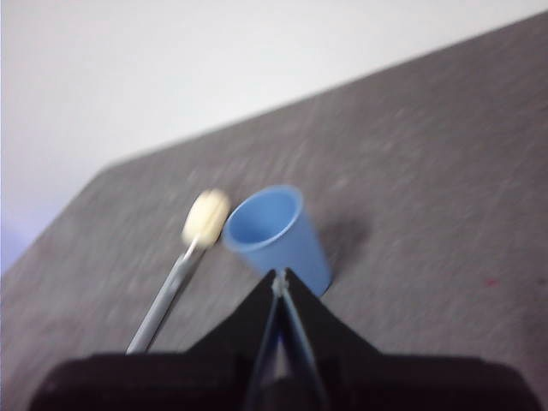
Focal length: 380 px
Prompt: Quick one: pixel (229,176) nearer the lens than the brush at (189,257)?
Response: No.

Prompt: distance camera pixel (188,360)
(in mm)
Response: 57 mm.

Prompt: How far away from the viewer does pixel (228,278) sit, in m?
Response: 0.488 m.

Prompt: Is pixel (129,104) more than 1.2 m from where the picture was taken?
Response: No.

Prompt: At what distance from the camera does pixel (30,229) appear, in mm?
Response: 1382 mm.

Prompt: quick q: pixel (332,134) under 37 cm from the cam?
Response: No.

